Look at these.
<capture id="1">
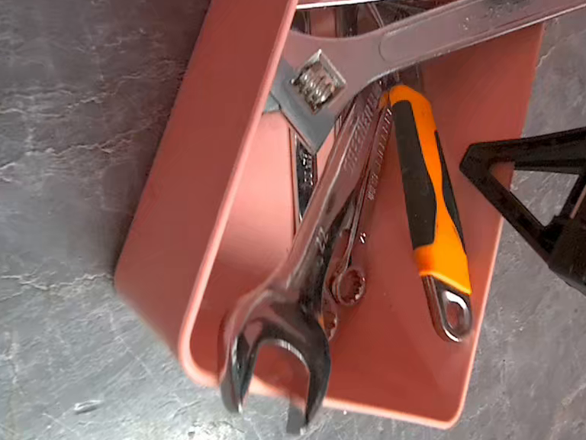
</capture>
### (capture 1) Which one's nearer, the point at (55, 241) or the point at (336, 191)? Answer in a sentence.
Between the point at (336, 191) and the point at (55, 241), the nearer to the camera turns out to be the point at (55, 241).

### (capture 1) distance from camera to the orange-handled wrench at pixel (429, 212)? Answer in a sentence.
The orange-handled wrench at pixel (429, 212) is at a depth of 248 millimeters.

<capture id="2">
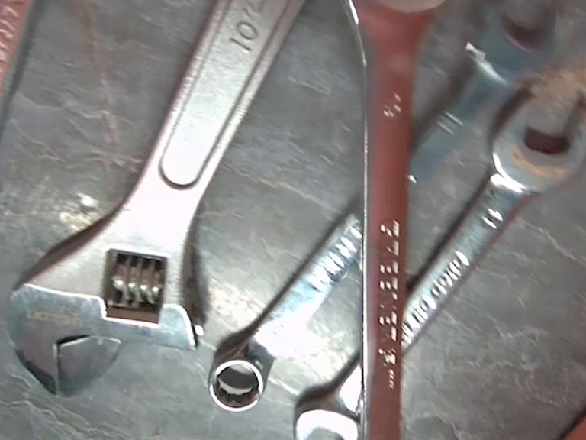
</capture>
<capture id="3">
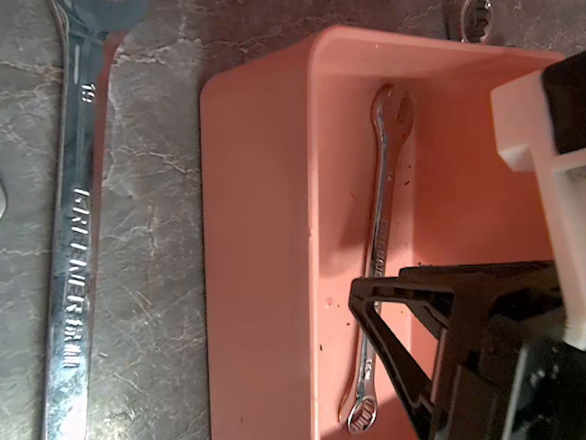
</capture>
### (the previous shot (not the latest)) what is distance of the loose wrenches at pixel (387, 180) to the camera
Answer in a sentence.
The distance from the camera to the loose wrenches at pixel (387, 180) is 161 millimeters.

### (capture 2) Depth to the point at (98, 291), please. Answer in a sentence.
The distance between the lens and the point at (98, 291) is 175 millimeters.

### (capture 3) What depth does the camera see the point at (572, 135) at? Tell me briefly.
The camera depth at the point at (572, 135) is 170 millimeters.

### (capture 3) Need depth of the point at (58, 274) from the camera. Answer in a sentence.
The point at (58, 274) lies at roughly 186 millimeters from the camera.

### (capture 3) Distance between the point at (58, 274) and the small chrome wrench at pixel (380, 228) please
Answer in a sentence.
The straight-line distance between the point at (58, 274) and the small chrome wrench at pixel (380, 228) is 165 millimeters.

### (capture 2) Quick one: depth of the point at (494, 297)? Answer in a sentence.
Relative to the camera, the point at (494, 297) sits at a depth of 182 millimeters.

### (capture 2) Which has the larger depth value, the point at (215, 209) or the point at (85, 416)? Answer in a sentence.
Out of the point at (215, 209) and the point at (85, 416), the one further from the camera is the point at (85, 416).

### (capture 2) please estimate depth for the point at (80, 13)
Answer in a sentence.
Along the camera's viewing axis, the point at (80, 13) is 157 millimeters out.

